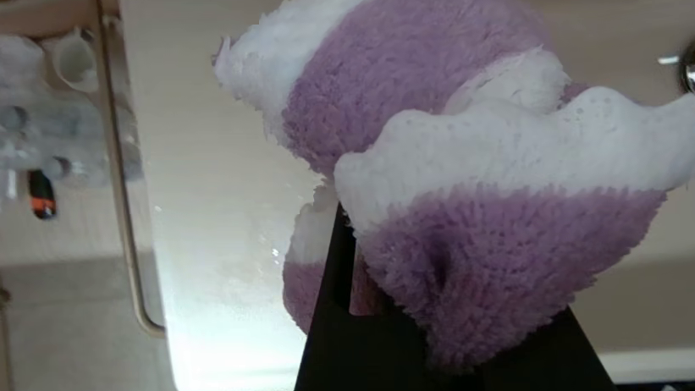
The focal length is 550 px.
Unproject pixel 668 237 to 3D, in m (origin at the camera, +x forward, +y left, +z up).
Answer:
(0.474, -0.282, -0.037)

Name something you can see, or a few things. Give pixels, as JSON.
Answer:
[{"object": "towel", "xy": [460, 167]}]

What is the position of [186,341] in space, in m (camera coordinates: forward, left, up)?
(0.549, 0.157, -0.142)

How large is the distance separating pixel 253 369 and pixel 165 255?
0.142 metres

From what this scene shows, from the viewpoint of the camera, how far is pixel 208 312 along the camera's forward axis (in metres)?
0.545

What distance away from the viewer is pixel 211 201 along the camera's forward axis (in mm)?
546

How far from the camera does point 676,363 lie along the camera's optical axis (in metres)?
0.473

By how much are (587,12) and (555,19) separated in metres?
0.028

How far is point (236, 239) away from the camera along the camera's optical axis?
21.22 inches

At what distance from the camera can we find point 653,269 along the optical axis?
476 millimetres

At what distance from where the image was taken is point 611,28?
48.6 centimetres

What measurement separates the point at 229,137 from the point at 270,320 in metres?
0.180

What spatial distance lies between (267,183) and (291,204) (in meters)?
0.033

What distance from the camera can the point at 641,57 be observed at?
480 mm

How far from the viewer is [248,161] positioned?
0.536 metres
